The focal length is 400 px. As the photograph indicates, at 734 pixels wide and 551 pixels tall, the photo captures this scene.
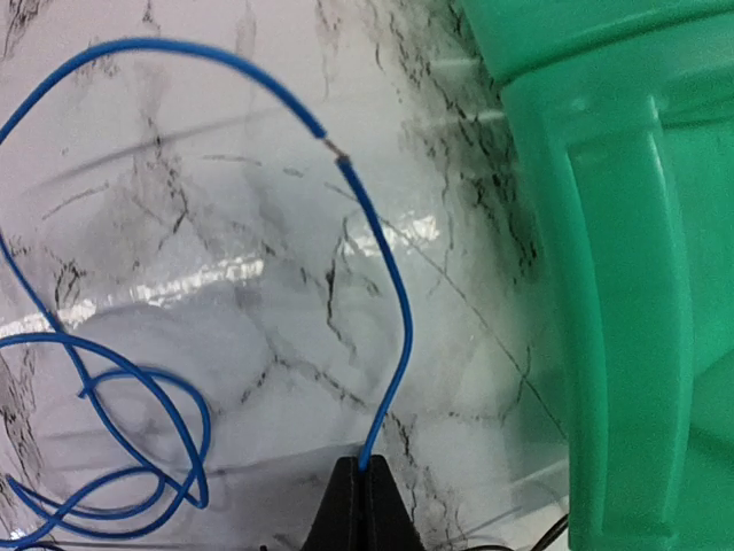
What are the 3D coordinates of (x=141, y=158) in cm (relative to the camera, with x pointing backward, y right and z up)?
(-8.4, -5.3, 2.8)

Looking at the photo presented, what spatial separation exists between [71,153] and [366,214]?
79 mm

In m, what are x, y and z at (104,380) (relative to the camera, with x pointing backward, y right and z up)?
(-0.085, -0.065, -0.028)

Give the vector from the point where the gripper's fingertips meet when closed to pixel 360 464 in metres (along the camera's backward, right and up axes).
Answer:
(0.001, 0.000, 0.003)

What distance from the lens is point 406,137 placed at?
0.093m

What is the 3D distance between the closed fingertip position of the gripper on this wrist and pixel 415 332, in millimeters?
39

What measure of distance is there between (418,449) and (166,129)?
10.4 centimetres

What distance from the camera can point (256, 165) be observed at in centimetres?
8.8

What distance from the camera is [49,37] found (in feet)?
0.251

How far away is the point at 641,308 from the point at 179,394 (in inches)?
4.07

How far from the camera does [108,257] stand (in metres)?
0.084

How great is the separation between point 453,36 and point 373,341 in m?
0.085

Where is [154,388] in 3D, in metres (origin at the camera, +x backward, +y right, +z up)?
(-0.087, -0.051, -0.029)

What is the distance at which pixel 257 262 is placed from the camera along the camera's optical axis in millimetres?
90

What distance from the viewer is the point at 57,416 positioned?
83 mm

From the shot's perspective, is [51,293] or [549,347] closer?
[51,293]

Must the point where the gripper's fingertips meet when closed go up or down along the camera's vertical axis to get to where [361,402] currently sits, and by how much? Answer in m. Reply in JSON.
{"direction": "up", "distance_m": 0.020}

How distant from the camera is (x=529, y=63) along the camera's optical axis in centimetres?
6.0

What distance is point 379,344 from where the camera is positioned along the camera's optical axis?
0.095 m

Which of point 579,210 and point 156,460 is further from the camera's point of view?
point 156,460

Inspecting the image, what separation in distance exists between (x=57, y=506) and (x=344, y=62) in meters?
0.154

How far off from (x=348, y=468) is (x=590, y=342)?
5.9cm

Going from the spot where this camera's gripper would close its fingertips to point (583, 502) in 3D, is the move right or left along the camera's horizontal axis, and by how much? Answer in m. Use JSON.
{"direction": "right", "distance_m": 0.054}

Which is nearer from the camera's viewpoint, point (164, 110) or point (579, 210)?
point (579, 210)

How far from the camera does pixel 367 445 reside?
9.4 cm
